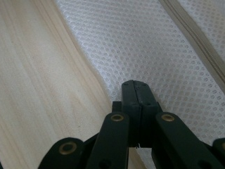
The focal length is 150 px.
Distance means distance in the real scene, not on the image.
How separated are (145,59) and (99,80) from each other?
0.04 metres

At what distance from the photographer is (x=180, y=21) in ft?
0.33

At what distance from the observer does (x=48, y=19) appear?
0.409 feet

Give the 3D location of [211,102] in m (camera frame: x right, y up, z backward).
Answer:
(0.061, -0.011, -0.091)

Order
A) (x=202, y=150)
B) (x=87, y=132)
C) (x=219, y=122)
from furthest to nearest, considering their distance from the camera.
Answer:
(x=87, y=132)
(x=219, y=122)
(x=202, y=150)

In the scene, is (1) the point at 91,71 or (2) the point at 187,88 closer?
(2) the point at 187,88

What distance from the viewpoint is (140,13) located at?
10.5 centimetres

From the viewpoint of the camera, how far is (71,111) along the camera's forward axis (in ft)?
0.37

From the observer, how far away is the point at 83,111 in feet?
0.37

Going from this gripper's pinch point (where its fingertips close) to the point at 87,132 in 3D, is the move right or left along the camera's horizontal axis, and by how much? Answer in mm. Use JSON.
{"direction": "left", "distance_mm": 32}

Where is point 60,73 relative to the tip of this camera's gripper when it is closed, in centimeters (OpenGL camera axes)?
(-5.3, 1.5, -0.5)

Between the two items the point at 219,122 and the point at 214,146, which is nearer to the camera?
the point at 214,146

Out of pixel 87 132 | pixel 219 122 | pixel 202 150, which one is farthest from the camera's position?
pixel 87 132

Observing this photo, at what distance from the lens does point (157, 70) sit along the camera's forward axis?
0.10m

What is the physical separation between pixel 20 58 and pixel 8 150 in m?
0.07

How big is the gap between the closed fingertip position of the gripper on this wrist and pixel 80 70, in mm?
42

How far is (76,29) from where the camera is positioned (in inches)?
4.72

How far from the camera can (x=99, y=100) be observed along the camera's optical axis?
0.367 feet

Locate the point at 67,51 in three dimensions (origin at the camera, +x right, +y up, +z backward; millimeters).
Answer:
(-35, 26, -119)

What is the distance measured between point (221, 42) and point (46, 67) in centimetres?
12.5

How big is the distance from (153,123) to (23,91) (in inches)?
3.90

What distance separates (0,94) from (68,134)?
0.06 metres

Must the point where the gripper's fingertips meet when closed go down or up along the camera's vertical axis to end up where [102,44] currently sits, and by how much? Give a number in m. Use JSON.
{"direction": "up", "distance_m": 0.033}

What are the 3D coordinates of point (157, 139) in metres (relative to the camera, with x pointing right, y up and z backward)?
(0.019, -0.023, -0.064)

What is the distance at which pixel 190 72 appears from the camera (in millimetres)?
95

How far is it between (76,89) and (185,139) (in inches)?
3.25

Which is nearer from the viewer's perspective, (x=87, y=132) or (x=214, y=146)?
(x=214, y=146)
